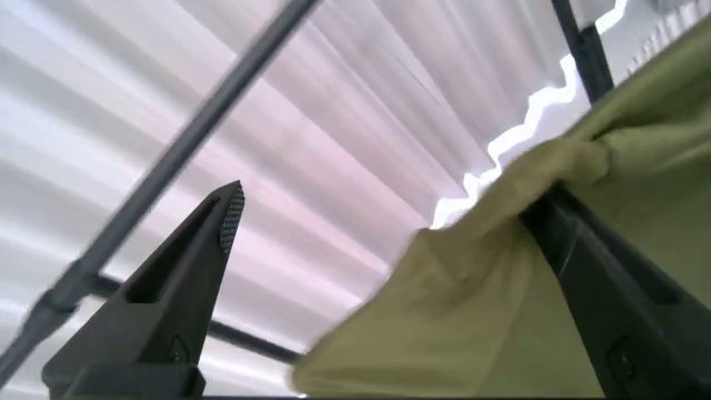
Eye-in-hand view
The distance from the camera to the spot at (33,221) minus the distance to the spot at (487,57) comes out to -0.50 meters.
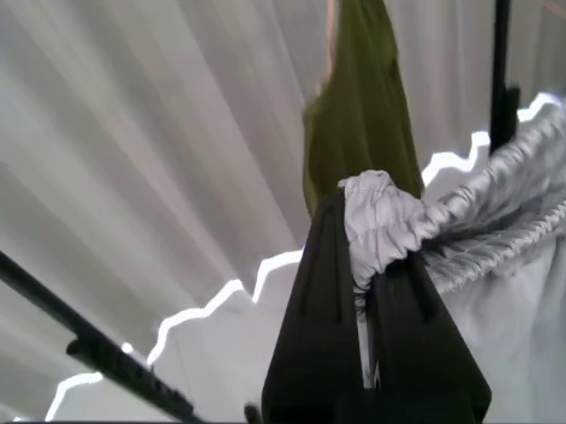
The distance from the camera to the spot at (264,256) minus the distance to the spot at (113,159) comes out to 0.40 meters.
